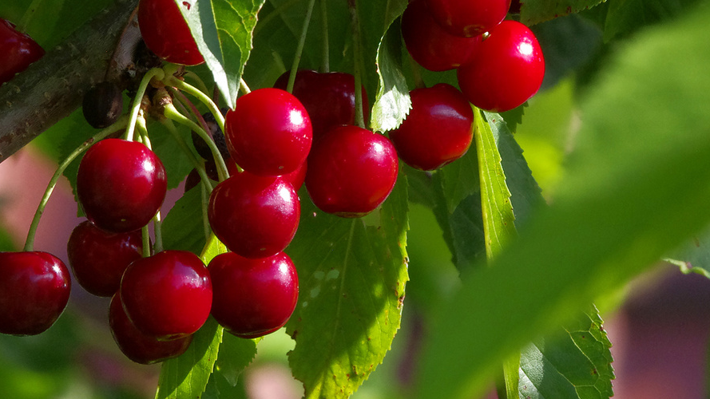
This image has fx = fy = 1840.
What width must the gripper clear to close on the red cherry at (351, 171)? Answer in millimeters. Tell me briefly. Approximately 22 millimetres.
What is the depth value of the red cherry at (351, 171)? Answer in millimeters. Tell me briefly. About 417 millimetres.
